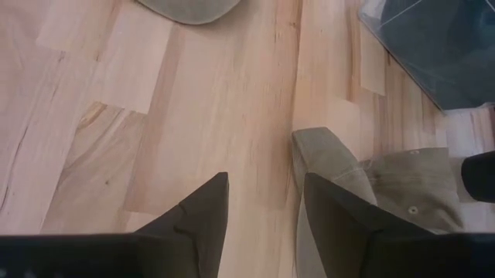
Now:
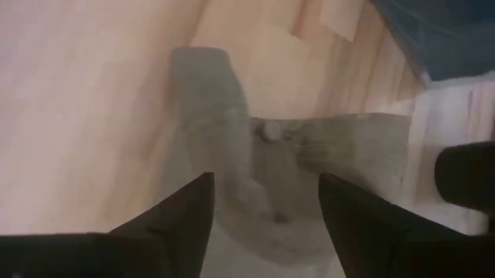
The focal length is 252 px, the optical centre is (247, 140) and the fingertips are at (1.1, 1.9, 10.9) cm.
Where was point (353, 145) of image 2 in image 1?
[418, 174]
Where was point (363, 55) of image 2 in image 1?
[394, 102]
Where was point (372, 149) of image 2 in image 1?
[433, 175]
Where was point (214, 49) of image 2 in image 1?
[321, 128]
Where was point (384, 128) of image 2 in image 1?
[435, 158]
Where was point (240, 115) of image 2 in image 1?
[361, 170]
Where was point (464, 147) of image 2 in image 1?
[481, 158]
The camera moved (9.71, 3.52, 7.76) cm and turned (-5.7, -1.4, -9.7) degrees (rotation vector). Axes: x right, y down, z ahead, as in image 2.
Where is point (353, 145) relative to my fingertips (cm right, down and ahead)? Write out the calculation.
Same point in image 1: (418, 174)
Lens distortion: small
Without the rotation = (418, 174) rotated by (5.7, 1.4, 9.7) degrees = (418, 178)
Disparity in x = 418 - 353 = 65 px
Pixels from centre = 418 - 247 = 171 px
Depth = (focal length × move right - pixels from centre × move ahead) / disparity = (252 × 9.71 - 171 × 7.76) / 65 = (2446.92 - 1326.96) / 65 = 1119.96 / 65 = 17.2 cm
Right of the camera = (x - centre x) × depth / focal length = (353 - 247) × 17.2 / 252 = 7.2 cm
Down from the camera = (y - centre y) × depth / focal length = (145 - 140) × 17.2 / 252 = 0.3 cm
From the fingertips = (right, down, depth) - fingertips = (7.2, 0.3, 17.2) - (1.1, 1.9, 10.9) = (6.1, -1.6, 6.3) cm
Would the fingertips close on that exact spot? no
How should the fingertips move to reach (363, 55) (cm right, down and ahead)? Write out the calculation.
Same point in image 1: (394, 102)
Lens distortion: small
Without the rotation = (394, 102) rotated by (5.7, 1.4, 9.7) degrees = (411, 102)
Disparity in x = 411 - 363 = 48 px
Pixels from centre = 411 - 247 = 164 px
Depth = (focal length × move right - pixels from centre × move ahead) / disparity = (252 × 9.71 - 164 × 7.76) / 48 = (2446.92 - 1272.64) / 48 = 1174.28 / 48 = 24.5 cm
Right of the camera = (x - centre x) × depth / focal length = (363 - 247) × 24.5 / 252 = 11.3 cm
Down from the camera = (y - centre y) × depth / focal length = (55 - 140) × 24.5 / 252 = -8.3 cm
From the fingertips = (right, down, depth) - fingertips = (11.3, -8.3, 24.5) - (1.1, 1.9, 10.9) = (10.2, -10.2, 13.6) cm
Would the fingertips close on that exact spot? no
